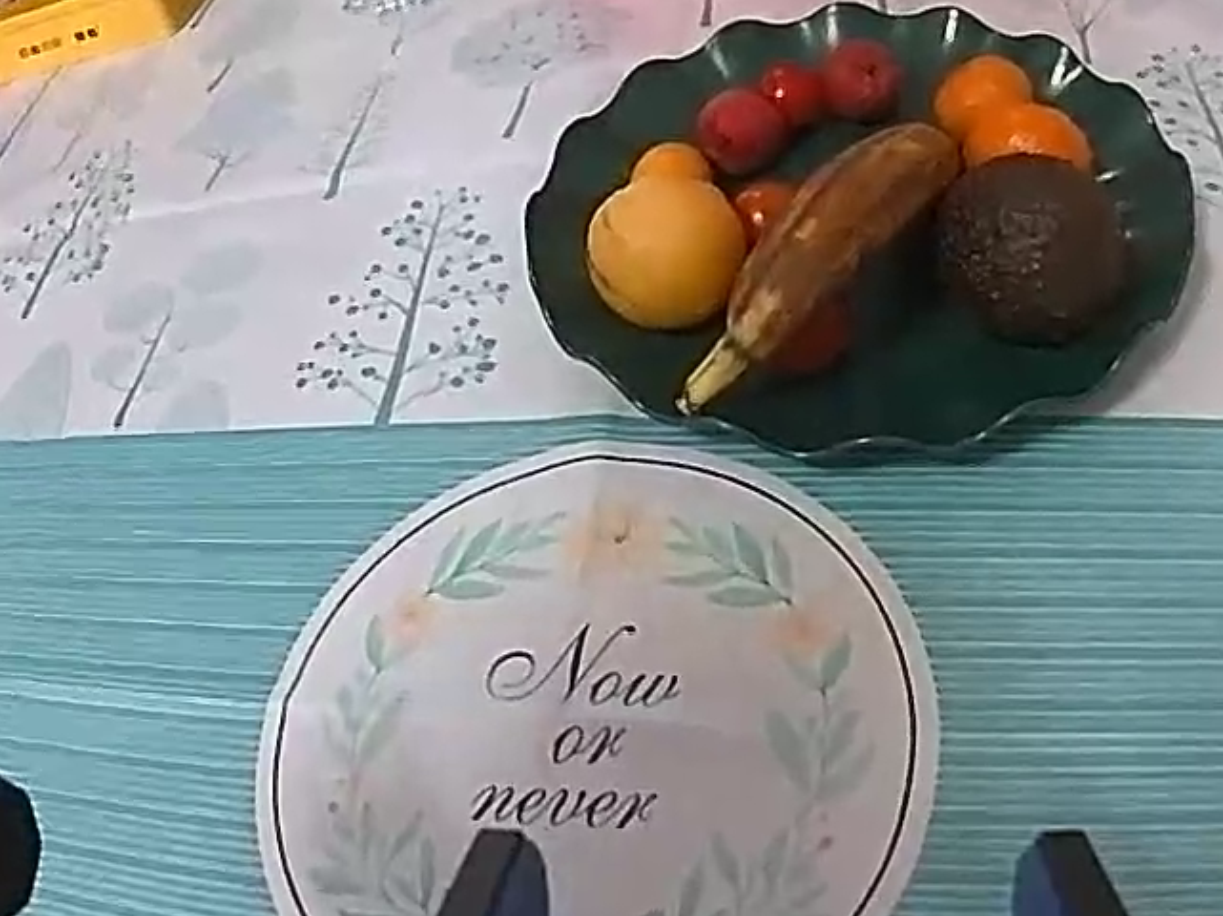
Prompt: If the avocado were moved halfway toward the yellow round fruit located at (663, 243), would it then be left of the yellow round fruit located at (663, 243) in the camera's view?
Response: no

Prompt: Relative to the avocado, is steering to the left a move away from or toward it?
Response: away from

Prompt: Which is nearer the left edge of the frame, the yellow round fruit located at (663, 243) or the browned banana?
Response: the yellow round fruit

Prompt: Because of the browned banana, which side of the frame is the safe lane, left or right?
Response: left

